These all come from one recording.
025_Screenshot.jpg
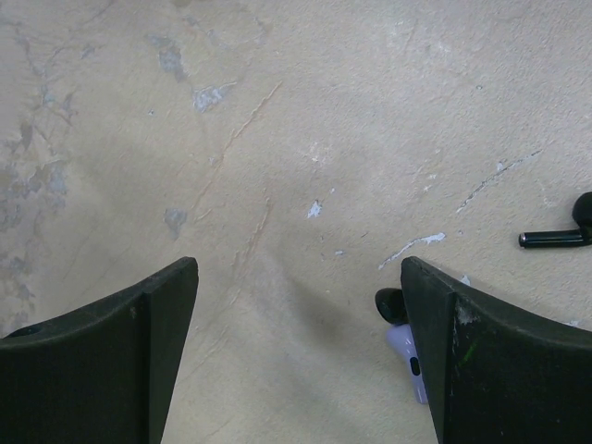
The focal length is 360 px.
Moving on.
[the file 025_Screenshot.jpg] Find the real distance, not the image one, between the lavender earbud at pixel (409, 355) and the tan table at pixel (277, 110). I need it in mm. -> 127
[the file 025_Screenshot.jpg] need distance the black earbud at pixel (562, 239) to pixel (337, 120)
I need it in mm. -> 100
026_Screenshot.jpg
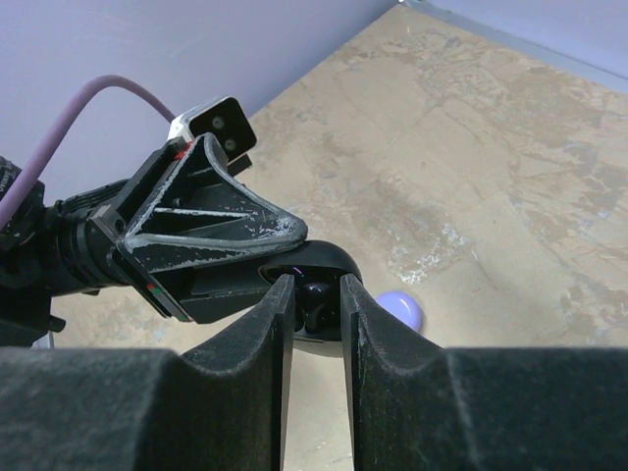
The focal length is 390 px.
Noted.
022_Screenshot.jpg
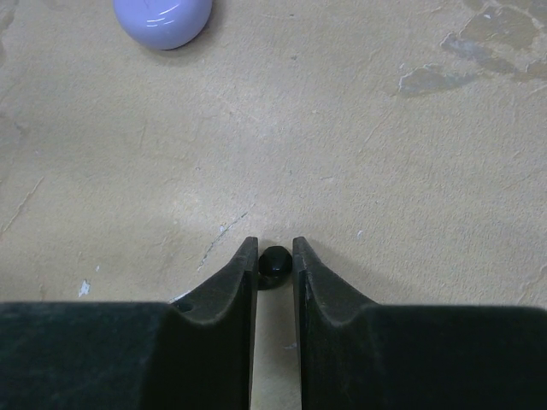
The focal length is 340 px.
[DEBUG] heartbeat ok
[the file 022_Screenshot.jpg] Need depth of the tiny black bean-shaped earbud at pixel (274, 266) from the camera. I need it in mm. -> 147
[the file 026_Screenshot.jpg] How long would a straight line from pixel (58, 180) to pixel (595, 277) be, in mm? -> 666
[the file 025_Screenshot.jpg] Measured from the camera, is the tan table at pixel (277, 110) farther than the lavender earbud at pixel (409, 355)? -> yes
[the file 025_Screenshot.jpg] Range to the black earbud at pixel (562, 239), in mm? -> 126
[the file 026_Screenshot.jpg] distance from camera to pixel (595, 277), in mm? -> 312
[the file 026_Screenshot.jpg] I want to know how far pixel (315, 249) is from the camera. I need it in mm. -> 159
